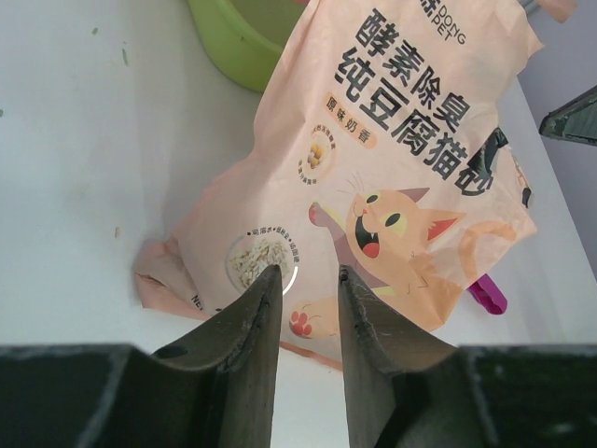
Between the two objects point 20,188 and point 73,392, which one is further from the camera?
point 20,188

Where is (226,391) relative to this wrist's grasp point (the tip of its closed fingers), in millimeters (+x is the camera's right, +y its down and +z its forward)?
(-14, 4, -95)

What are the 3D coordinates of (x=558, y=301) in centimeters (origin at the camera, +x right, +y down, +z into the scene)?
(39.4, 11.8, 58.7)

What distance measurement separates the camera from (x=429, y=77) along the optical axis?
27.0 cm

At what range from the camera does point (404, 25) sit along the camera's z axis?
25.4cm

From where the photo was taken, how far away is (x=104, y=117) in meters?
0.307

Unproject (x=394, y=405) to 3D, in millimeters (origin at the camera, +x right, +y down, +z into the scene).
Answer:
(13, 24, 51)

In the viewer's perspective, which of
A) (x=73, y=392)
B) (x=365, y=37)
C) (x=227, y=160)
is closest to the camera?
(x=73, y=392)

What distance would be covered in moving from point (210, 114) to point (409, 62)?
0.182 m

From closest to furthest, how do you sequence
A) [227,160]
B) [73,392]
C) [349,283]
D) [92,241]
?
[73,392], [349,283], [92,241], [227,160]

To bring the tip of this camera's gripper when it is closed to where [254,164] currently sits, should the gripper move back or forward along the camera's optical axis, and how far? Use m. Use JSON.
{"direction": "forward", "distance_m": 0.100}

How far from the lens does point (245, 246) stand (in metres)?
0.250

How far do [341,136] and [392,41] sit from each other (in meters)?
0.068

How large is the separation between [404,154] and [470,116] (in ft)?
0.187

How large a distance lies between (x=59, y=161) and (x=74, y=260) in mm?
71

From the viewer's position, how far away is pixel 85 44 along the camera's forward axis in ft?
1.047

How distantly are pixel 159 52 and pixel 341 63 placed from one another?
0.623 ft

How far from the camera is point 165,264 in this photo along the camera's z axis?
29.3 cm

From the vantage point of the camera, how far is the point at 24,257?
249mm

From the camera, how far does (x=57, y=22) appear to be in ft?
1.026

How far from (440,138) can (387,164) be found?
4.4 centimetres

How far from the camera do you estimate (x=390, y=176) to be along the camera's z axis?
0.285 metres

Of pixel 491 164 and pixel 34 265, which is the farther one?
pixel 491 164

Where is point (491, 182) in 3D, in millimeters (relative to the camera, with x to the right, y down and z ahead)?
(147, -32, 299)

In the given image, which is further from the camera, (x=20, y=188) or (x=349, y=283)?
(x=20, y=188)

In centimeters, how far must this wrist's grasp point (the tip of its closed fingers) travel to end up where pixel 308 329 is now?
13.5

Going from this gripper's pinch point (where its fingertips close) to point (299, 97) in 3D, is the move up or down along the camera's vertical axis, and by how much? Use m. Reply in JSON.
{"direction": "up", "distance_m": 0.093}
